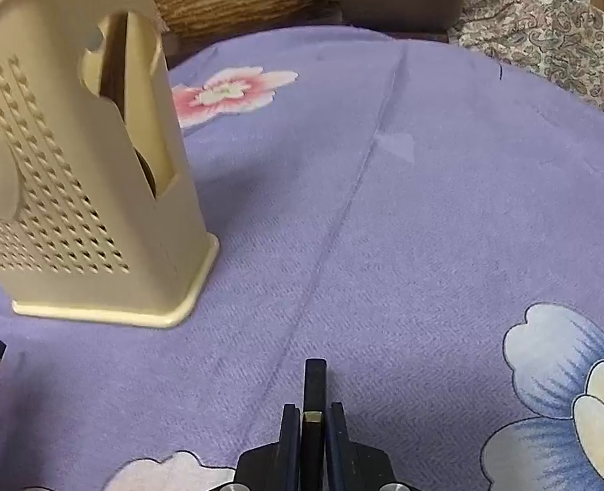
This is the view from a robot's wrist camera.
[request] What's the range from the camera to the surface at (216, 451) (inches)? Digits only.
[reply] 5.1
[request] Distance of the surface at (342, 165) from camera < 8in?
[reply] No
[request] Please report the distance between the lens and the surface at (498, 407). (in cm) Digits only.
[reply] 12.7
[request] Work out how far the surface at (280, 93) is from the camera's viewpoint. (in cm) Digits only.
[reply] 36.8
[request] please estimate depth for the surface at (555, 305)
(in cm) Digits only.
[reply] 15.7
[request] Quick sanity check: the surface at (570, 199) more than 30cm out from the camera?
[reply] No
